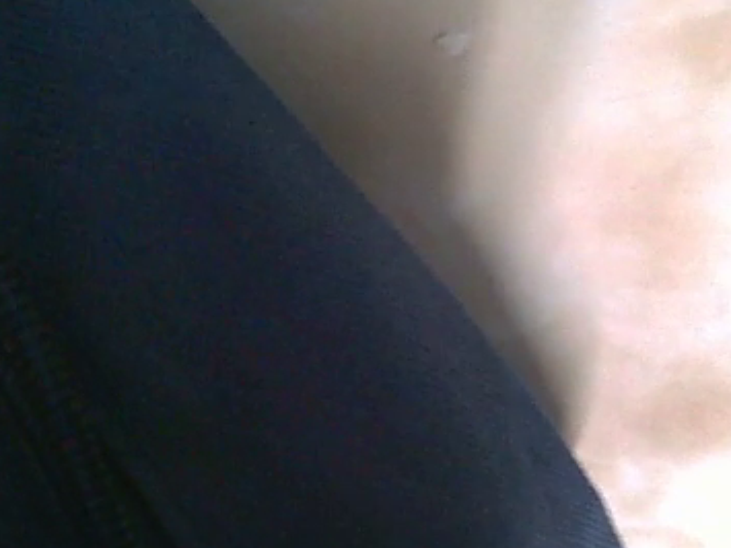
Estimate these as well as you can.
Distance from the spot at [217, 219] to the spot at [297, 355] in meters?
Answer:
0.02 m
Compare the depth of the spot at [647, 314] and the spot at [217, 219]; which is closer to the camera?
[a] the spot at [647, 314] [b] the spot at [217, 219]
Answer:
b
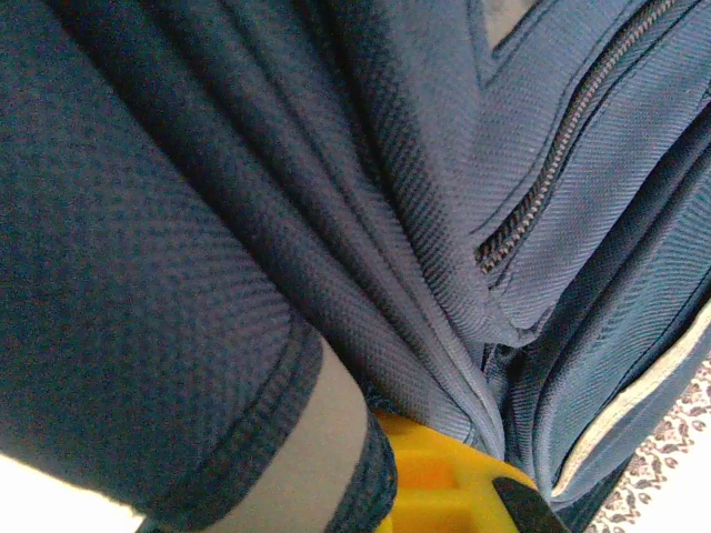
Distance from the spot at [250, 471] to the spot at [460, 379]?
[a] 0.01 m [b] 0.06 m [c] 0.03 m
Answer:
b
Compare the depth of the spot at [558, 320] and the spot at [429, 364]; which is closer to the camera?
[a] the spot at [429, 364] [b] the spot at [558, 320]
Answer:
a
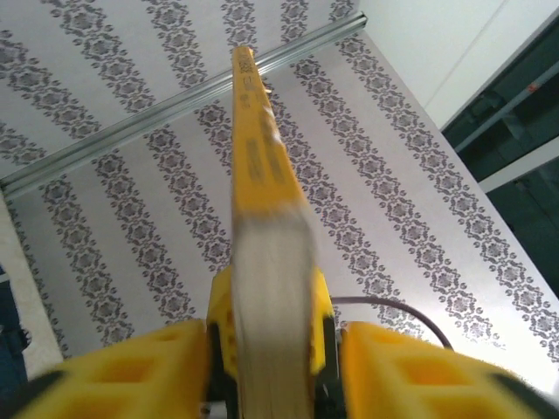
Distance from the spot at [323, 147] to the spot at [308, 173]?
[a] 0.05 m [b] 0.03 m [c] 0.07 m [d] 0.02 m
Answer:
c
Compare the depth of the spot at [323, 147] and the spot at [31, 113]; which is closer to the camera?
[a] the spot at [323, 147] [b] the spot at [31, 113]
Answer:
b
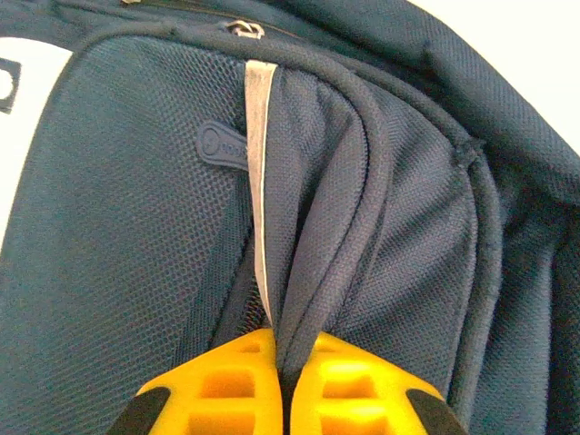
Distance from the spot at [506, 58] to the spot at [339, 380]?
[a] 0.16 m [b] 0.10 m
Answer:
a
